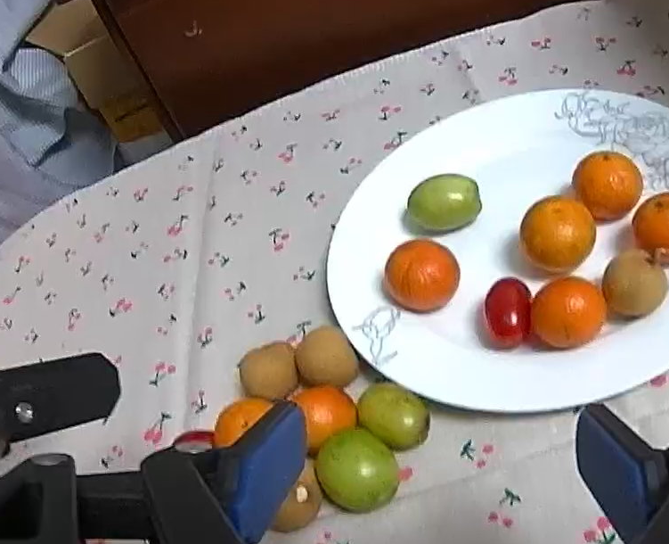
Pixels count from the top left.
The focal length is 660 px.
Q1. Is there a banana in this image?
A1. no

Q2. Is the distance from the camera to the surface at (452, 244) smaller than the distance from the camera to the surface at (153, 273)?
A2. yes

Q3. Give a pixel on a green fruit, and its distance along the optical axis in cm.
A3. (442, 202), 31.5cm

